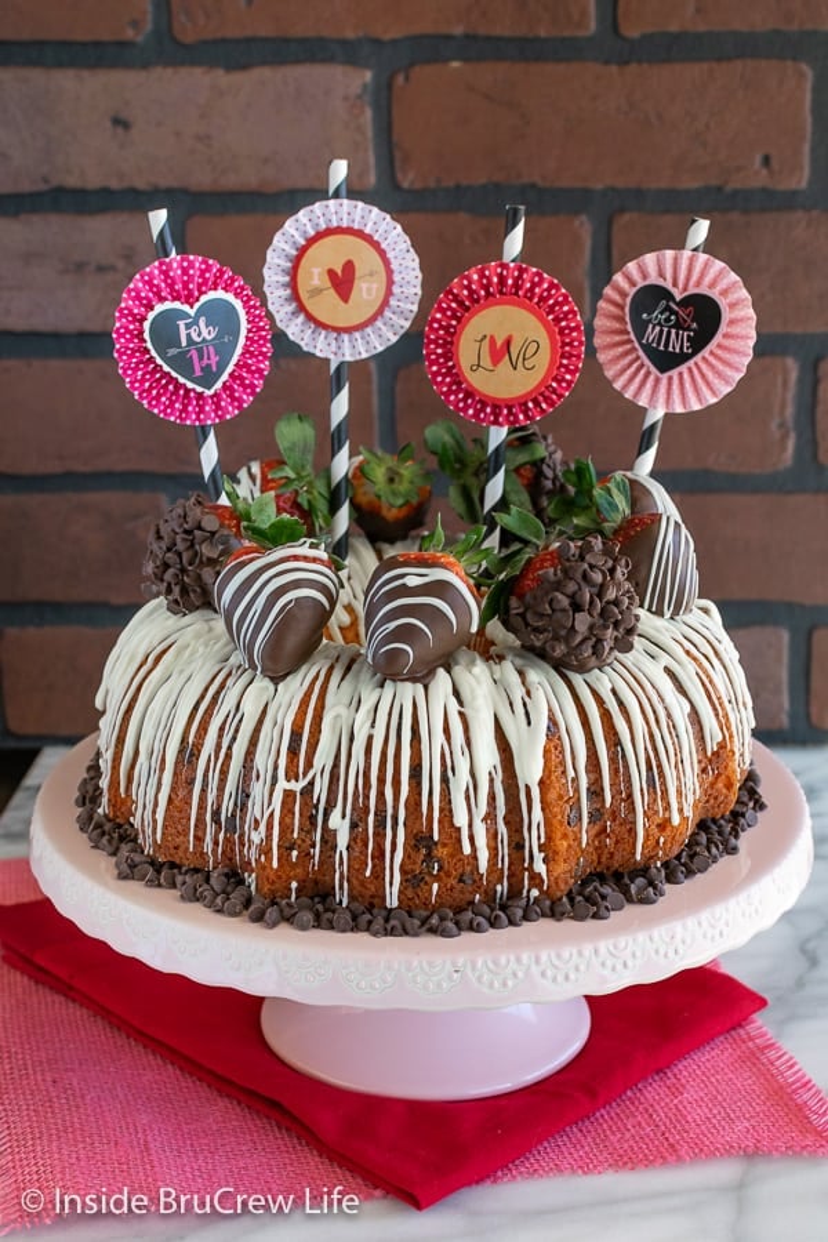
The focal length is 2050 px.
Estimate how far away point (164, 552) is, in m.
0.797
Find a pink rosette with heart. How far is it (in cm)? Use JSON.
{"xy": [192, 340], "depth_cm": 80.2}
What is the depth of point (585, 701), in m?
0.749
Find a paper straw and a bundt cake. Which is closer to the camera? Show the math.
Paper straw: at (340, 411), depth ≈ 84.8 cm
Bundt cake: at (418, 754), depth ≈ 73.4 cm
Compare the depths: 73.4 < 84.8
Closer: bundt cake
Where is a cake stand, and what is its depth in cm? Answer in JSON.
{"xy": [429, 980], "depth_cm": 70.9}
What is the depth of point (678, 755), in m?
0.765
